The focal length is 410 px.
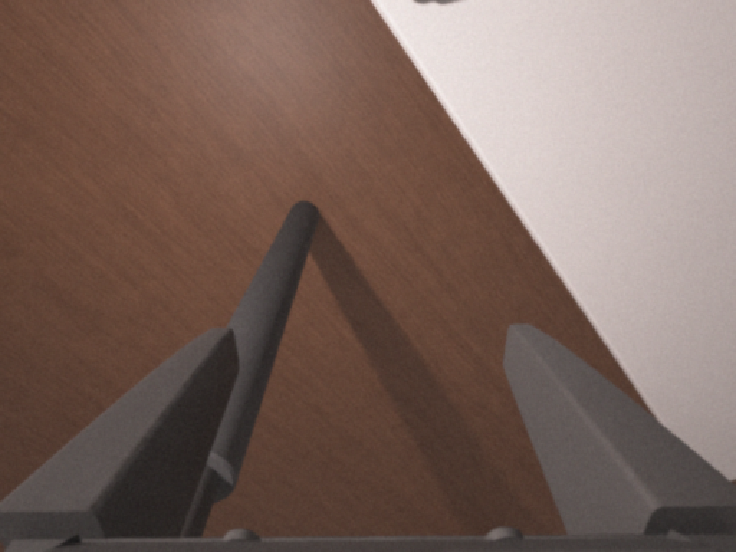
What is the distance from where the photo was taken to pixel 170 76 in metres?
1.09

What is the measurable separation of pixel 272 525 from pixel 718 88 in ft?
7.16

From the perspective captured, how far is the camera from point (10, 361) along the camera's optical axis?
1.49 metres

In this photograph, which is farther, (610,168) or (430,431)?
(430,431)

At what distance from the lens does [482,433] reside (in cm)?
166.7

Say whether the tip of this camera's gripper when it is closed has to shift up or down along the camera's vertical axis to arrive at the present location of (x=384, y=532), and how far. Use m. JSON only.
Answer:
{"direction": "down", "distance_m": 1.186}

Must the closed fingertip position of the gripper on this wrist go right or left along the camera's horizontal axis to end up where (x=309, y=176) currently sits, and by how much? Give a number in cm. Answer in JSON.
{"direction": "left", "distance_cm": 17.1}

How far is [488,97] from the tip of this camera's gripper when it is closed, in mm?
243

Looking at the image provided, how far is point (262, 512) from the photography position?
1872mm

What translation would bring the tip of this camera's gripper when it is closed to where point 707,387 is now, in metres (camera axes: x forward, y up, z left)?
(0.292, -0.091, -0.339)

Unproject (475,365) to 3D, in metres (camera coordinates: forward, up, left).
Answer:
(1.517, -0.330, -0.393)

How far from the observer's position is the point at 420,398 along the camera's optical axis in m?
1.58

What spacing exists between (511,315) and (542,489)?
937 millimetres

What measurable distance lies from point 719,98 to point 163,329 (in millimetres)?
1528

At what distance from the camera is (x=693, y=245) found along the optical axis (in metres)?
0.35

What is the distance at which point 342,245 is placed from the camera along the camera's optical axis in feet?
4.28

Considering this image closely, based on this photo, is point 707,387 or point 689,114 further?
point 707,387

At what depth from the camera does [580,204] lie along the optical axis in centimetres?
33.0

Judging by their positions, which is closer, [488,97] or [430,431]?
[488,97]

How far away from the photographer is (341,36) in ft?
3.46

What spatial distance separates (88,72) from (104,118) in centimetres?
11.4

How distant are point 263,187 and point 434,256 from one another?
22.38 inches

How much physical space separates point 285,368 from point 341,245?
0.53 m

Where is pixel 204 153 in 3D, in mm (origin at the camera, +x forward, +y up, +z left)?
(1177, 350, 465)

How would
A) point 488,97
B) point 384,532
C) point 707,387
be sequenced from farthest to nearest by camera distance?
point 384,532
point 707,387
point 488,97

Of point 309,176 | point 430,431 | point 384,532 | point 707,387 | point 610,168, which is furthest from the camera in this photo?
point 384,532

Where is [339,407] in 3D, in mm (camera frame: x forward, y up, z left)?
(1601, -510, 109)
